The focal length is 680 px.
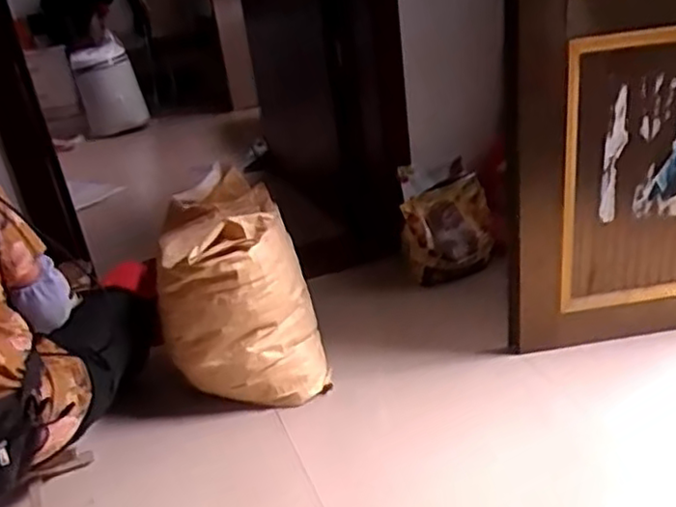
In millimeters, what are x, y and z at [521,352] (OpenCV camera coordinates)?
(448, 244, 1626)

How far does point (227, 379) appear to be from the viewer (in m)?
1.53

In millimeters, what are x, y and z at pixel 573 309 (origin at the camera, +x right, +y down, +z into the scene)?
(563, 135, 1590)

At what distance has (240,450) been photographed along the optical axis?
58.35 inches

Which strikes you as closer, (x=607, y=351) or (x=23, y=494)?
(x=23, y=494)

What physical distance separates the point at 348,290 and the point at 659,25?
1066 mm

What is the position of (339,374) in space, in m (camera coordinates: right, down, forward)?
(0.006, 0.299, 1.663)

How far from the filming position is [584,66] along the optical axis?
1.36 metres

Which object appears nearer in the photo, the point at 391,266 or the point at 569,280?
the point at 569,280

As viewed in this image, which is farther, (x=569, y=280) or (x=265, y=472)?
(x=569, y=280)

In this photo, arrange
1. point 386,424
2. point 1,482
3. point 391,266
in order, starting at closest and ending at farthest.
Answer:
1. point 1,482
2. point 386,424
3. point 391,266

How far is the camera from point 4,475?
3.715 ft

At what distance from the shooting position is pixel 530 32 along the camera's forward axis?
135.0 centimetres

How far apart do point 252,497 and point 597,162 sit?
1.01 m

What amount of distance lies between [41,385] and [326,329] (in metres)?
0.80

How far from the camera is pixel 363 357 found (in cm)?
170.8

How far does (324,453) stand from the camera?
1.44 m

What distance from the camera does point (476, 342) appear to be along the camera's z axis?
1.67 m

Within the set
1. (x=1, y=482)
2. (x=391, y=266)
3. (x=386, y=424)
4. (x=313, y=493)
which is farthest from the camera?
(x=391, y=266)

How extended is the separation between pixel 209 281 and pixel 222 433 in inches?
14.38

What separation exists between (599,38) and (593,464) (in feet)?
2.75

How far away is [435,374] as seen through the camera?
1.63 meters

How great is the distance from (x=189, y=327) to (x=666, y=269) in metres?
1.10
